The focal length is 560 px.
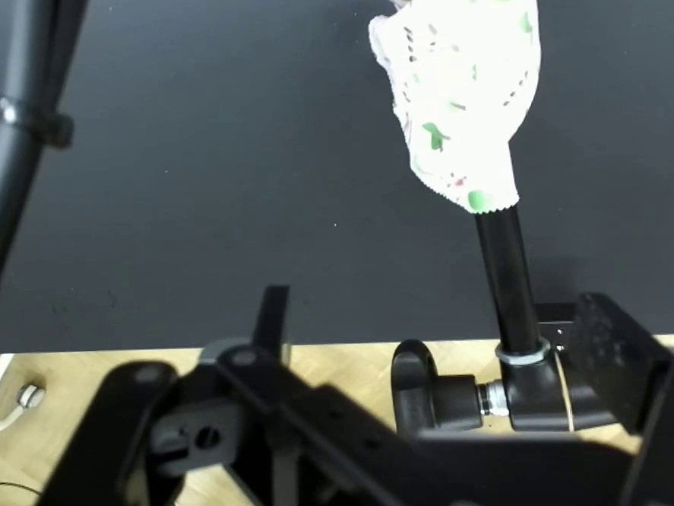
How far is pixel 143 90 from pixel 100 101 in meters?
0.044

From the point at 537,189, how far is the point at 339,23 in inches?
8.60

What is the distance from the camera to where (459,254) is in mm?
517

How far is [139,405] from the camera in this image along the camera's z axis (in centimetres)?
10.0

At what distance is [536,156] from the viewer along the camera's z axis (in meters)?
0.474

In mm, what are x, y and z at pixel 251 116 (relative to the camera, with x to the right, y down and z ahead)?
(-76, -122, 495)

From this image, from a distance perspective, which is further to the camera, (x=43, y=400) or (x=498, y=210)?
(x=43, y=400)

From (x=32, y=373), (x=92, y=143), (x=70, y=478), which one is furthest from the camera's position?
(x=32, y=373)

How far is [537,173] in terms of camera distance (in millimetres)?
479

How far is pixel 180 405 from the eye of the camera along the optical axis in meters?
0.109

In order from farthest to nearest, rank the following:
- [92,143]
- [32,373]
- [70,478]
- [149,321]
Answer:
[32,373] → [149,321] → [92,143] → [70,478]

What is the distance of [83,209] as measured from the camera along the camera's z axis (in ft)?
1.827

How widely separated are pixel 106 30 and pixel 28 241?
240 millimetres

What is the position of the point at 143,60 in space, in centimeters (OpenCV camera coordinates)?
(-17.2, -17.0, 49.1)

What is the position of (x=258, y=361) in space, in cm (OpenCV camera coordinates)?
(-1.6, 2.3, 11.7)

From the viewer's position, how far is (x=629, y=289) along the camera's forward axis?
50.6cm

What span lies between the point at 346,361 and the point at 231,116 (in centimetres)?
103.8

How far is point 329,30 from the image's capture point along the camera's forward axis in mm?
458

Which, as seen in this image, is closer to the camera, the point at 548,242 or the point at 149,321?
the point at 548,242

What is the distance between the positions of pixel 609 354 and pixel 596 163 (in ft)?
1.222

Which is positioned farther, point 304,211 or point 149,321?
point 149,321

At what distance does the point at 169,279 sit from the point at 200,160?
13.4 centimetres

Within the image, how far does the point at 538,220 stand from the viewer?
494 millimetres
